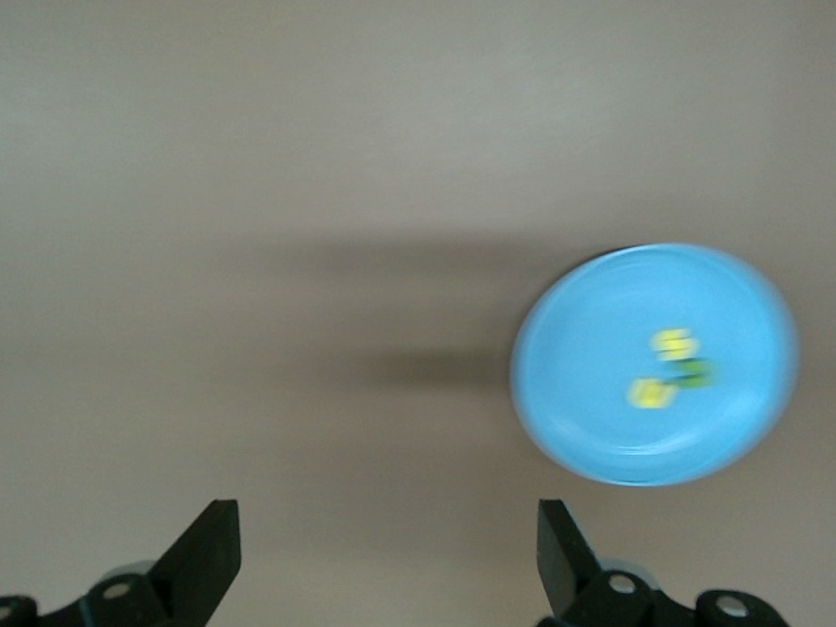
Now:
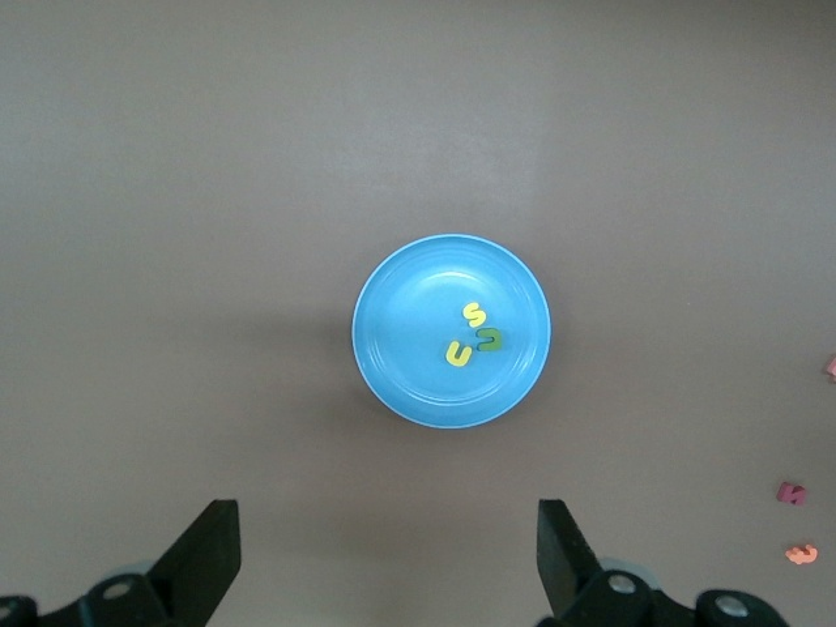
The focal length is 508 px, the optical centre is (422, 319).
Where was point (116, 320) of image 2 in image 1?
[224, 371]
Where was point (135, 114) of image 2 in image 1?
[222, 120]
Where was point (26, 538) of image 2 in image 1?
hidden
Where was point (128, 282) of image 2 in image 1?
[233, 327]
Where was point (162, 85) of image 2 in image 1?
[253, 79]
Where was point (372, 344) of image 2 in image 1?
[536, 387]
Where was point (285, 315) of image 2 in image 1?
[423, 356]
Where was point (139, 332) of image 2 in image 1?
[251, 383]
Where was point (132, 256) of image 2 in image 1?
[235, 296]
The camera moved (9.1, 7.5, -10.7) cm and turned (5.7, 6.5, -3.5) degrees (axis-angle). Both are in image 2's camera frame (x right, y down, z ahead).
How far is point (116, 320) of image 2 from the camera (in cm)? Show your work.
In image 1: (224, 371)
Lens distortion: small
With the camera's turn undone = (224, 371) rotated by (-5.7, -6.5, 3.5) degrees = (146, 412)
Parallax in y = 412 - 320 = 92 px
Pixels from centre = 412 - 319 = 93 px
Depth = (focal length × move down - pixels from centre × move ahead) / parallax = (508 × 7.5 - 93 × (-10.7)) / 92 = (3810 - (-995.1)) / 92 = 4805.1 / 92 = 52.2 cm
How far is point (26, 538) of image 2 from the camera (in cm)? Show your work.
In image 1: hidden, so can't triangulate
Depth by eye ≈ 55.7 cm
